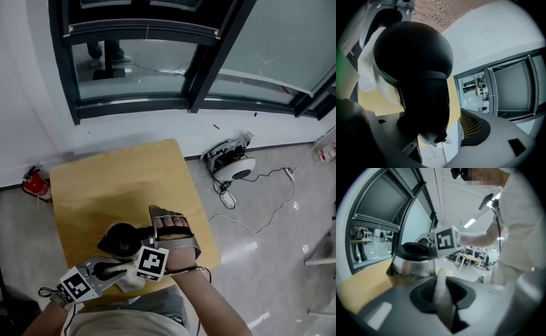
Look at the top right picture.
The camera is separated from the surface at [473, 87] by 1.54 m.
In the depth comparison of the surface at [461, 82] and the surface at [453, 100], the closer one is the surface at [453, 100].
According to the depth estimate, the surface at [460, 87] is 1.20 m from the camera.
